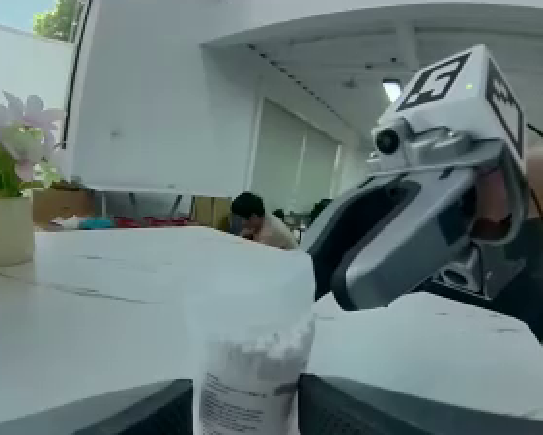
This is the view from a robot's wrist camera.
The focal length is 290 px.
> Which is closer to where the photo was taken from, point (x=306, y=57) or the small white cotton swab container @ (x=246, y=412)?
The small white cotton swab container @ (x=246, y=412)
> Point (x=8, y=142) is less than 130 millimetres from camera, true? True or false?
False
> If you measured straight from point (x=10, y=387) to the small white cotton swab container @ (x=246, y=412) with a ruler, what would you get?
Roughly 13.6 centimetres
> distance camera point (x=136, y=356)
Roughly 16.9 centimetres
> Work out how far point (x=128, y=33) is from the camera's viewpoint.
Roughly 213.2 centimetres
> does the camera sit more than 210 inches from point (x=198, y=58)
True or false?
False
